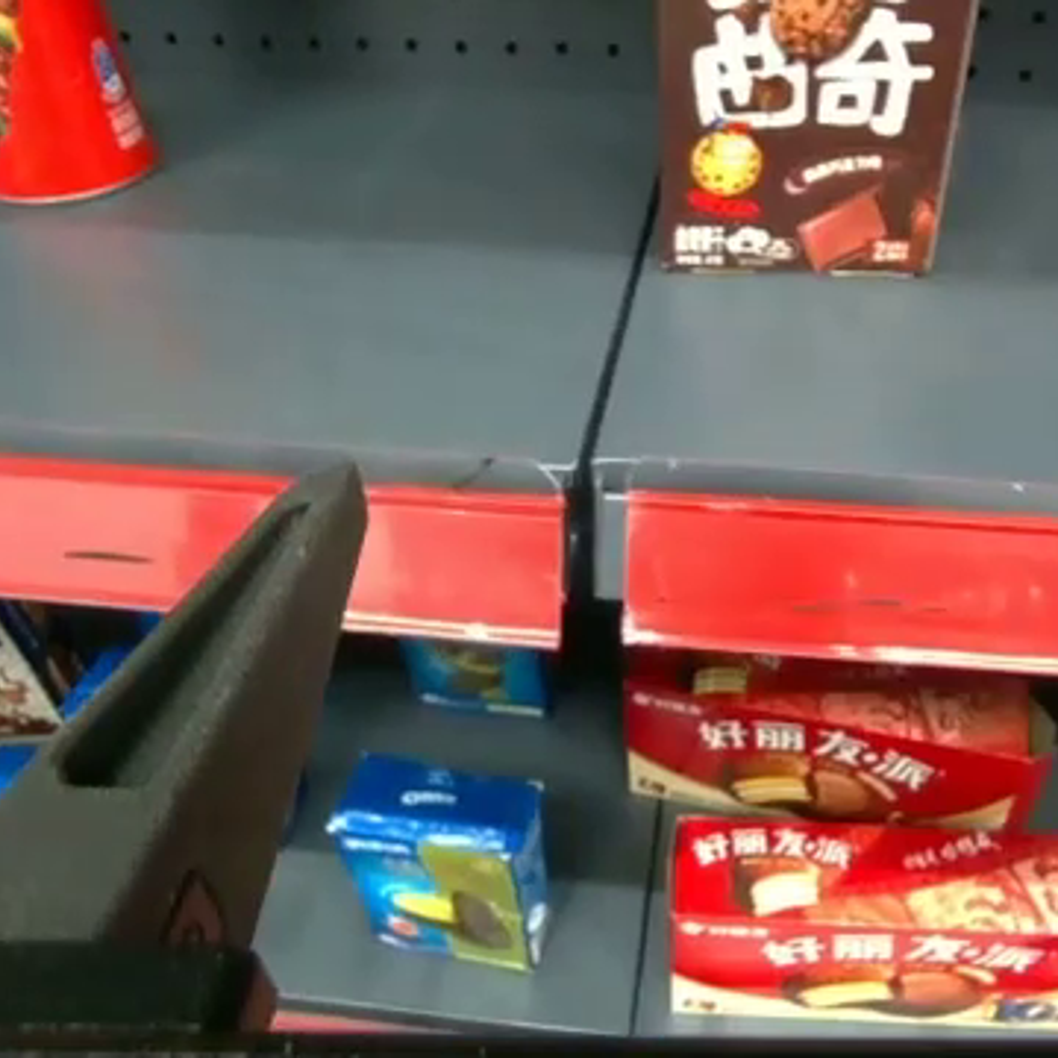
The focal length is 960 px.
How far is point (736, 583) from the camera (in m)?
0.25
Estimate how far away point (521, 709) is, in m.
0.64
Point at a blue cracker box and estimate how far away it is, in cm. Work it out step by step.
Pixel: (436, 827)
Endpoints: (336, 840), (544, 878)
Span in the image = sqrt((544 - 336)^2 + (878 - 840)^2) = 211 px
Real span: about 10.3 cm
Distance = focal length * real span / span in the image = 960 * 10.3 / 211 = 46.9 cm
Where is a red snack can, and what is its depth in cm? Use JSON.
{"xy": [19, 60], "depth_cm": 33.9}
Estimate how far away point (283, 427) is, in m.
0.27
